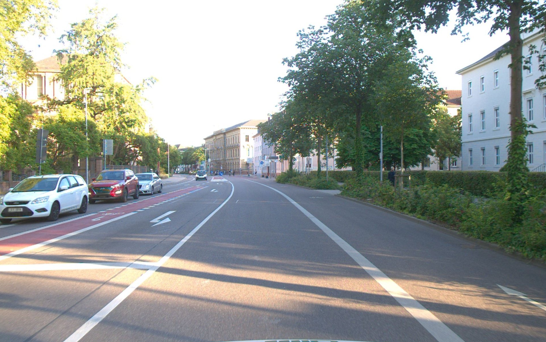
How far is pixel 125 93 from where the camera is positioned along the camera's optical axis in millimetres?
49124

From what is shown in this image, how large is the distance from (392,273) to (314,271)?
1195mm

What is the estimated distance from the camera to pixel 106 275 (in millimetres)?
6834

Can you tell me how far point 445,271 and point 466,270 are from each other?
1.16 ft

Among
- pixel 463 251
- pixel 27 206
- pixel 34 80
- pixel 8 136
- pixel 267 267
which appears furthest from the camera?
pixel 34 80

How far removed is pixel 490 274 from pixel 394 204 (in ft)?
38.2

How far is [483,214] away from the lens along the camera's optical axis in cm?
1105

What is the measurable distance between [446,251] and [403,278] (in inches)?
118

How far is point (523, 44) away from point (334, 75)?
625 inches

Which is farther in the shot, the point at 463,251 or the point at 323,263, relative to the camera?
the point at 463,251

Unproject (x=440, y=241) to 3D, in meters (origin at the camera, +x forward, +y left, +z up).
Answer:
(10.53, -3.82, -1.53)

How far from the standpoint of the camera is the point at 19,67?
5619 centimetres

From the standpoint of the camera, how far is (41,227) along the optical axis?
548 inches

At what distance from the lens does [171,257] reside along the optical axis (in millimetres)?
8182

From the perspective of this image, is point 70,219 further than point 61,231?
Yes

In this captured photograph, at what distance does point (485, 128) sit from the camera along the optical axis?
175 feet

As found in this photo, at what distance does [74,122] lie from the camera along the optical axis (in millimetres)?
42188

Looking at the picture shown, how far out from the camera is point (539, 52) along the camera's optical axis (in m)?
11.7

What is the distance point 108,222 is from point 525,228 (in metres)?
11.6

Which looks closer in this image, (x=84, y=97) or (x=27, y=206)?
(x=27, y=206)

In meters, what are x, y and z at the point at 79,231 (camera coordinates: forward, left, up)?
(12.49, 5.20, -1.53)

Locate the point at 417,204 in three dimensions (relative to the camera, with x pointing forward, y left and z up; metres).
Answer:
(16.10, -5.06, -1.10)

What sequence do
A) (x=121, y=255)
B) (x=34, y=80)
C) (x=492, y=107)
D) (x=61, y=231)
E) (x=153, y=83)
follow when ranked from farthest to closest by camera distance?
(x=34, y=80) > (x=153, y=83) > (x=492, y=107) > (x=61, y=231) > (x=121, y=255)
